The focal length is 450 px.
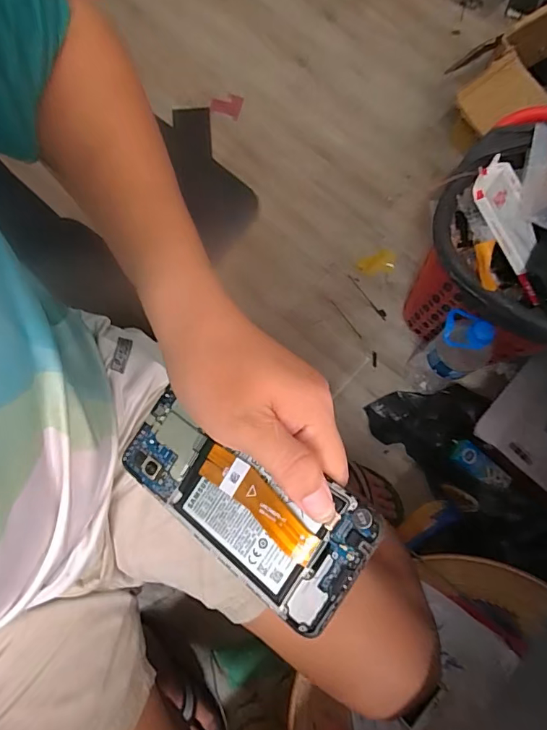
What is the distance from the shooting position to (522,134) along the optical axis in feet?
2.22

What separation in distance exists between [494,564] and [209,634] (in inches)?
21.78

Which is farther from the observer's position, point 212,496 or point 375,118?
point 375,118

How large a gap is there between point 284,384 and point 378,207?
92.9 centimetres

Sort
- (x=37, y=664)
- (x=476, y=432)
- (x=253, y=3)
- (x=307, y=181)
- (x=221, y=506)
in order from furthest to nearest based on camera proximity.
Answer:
(x=253, y=3)
(x=307, y=181)
(x=476, y=432)
(x=37, y=664)
(x=221, y=506)

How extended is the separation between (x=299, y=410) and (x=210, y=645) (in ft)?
2.73

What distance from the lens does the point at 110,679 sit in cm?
41.4

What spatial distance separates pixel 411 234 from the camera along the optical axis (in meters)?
1.03

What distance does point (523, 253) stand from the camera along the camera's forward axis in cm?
62.5

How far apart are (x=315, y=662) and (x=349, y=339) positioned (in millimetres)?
680

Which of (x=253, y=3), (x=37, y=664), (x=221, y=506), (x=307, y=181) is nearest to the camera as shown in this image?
(x=221, y=506)

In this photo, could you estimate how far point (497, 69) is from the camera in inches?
35.76

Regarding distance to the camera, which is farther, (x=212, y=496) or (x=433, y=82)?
(x=433, y=82)

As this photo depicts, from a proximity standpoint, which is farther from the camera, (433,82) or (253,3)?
(253,3)

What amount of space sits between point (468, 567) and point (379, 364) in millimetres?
454

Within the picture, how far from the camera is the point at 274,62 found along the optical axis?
3.771 ft

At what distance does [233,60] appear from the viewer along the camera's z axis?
118.3 centimetres

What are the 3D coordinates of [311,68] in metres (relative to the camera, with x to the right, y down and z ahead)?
(0.090, -0.714, 1.116)

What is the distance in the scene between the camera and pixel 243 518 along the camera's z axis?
250mm

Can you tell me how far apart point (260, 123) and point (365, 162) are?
0.28 meters

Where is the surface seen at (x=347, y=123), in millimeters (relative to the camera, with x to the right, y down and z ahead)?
(175, -573, 1099)

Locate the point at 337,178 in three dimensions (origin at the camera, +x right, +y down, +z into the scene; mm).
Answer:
(146, -433, 1072)

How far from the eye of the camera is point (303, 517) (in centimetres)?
23.9
